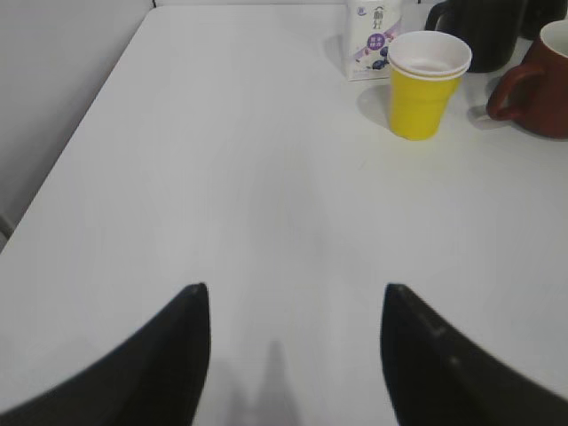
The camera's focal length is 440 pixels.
Query: Range to the surface at (311, 287)? Answer in m. Roughly is fine.
Result: The distance between the lens and the surface at (311, 287) is 0.32 meters.
Query: Checking: how far is the surface at (554, 37) from the surface at (353, 140)? Answer in m. Roughly is fine.
Result: From the surface at (554, 37) to the surface at (353, 140) it is 0.21 meters.
Query: What's the distance to the surface at (68, 83) from the camera position? Answer in m. Roughly is fine.
Result: Judging by eye, the surface at (68, 83) is 0.49 meters from the camera.
Query: I'd like the distance from the camera to the surface at (111, 397). Answer in m. Roughly is fine.
Result: Relative to the camera, the surface at (111, 397) sits at a depth of 0.07 meters.
Query: Please give distance of the surface at (311, 287) from the surface at (68, 83). Answer in m. Roughly is fine.
Result: distance from the surface at (311, 287) to the surface at (68, 83) is roughly 0.37 meters
Query: How far apart, point to point, are the surface at (65, 186) and the surface at (111, 397)? Answer in m. Roughly is fine.
Result: A string stretched from the surface at (65, 186) to the surface at (111, 397) would measure 0.39 meters.
